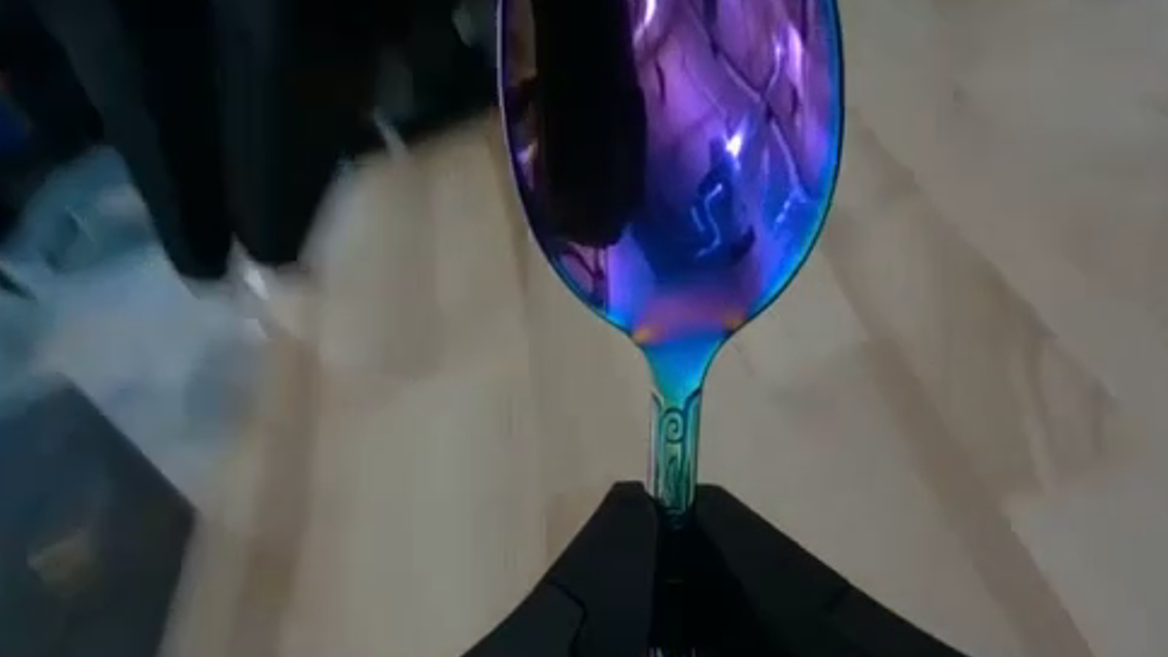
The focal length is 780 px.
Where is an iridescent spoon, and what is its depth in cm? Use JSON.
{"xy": [672, 47], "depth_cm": 9.4}
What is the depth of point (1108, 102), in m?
0.327
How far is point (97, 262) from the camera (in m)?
0.562
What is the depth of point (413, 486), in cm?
32.7
